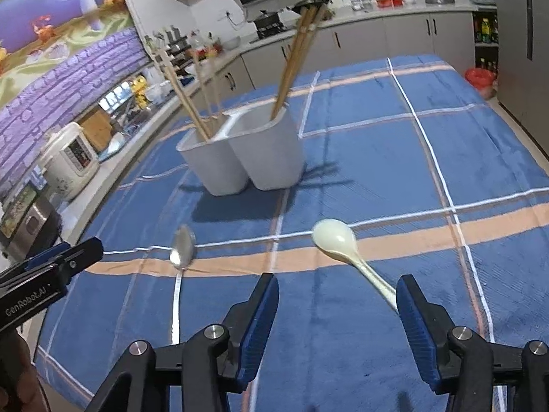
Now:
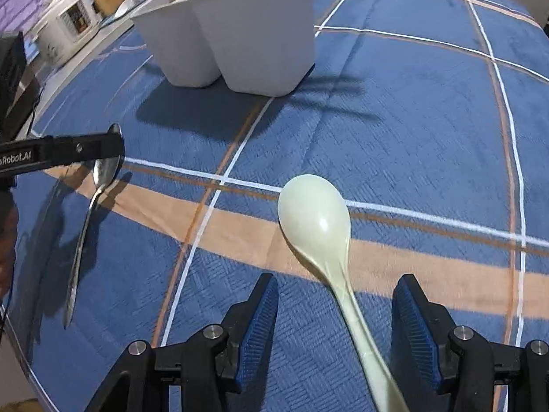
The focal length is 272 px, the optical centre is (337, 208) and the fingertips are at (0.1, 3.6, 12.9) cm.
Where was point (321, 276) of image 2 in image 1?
[346, 259]
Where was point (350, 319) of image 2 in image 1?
[368, 274]
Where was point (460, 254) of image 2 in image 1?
[415, 228]
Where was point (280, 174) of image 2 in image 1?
[309, 224]
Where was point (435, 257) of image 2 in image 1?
[403, 234]
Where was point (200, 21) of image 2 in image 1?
[235, 151]
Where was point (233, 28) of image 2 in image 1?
[258, 153]
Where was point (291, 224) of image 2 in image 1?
[322, 243]
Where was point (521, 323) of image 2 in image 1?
[467, 248]
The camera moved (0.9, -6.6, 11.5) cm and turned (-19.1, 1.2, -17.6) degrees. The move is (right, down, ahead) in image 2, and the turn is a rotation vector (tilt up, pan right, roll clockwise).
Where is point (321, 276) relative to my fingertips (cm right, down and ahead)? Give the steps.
In image 1: (346, 259)
Lens distortion: small
Corrected for the turn = (346, 259) rotated by (19.1, -1.2, 17.6) degrees = (338, 168)
Disparity in y = 168 - 276 = -108 px
Pixels from centre = 168 - 208 = -40 px
Depth = (focal length * move down - pixels from centre * move ahead) / disparity = (272 * (-6.6) - (-40) * 11.5) / (-108) = (-1795.2 - (-460)) / (-108) = -1335.2 / (-108) = 12.4 cm
Right of the camera = (x - centre x) * depth / focal length = (321 - 337) * 12.4 / 272 = -0.7 cm
Down from the camera = (y - centre y) * depth / focal length = (276 - 208) * 12.4 / 272 = 3.1 cm
From the fingertips = (right, down, depth) - fingertips = (-0.7, 3.1, 12.4) - (0.1, 3.6, 12.9) = (-0.8, -0.5, -0.5) cm
Is that point where the fingertips would close? yes
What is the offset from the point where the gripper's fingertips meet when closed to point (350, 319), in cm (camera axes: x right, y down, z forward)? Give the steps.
In image 1: (368, 274)
Lens distortion: small
Corrected for the turn = (368, 274) rotated by (19.1, -1.2, 17.6) degrees = (354, 189)
Disparity in y = 189 - 319 = -130 px
Pixels from centre = 189 - 208 = -19 px
Depth = (focal length * move down - pixels from centre * move ahead) / disparity = (272 * (-6.6) - (-19) * 11.5) / (-130) = (-1795.2 - (-218.5)) / (-130) = -1576.7 / (-130) = 12.1 cm
Right of the camera ≈ 0.7 cm
Down from the camera ≈ 5.3 cm
From the fingertips = (right, down, depth) - fingertips = (0.7, 5.3, 12.1) - (0.1, 3.6, 12.9) = (0.6, 1.7, -0.8) cm
Is that point where the fingertips would close? maybe
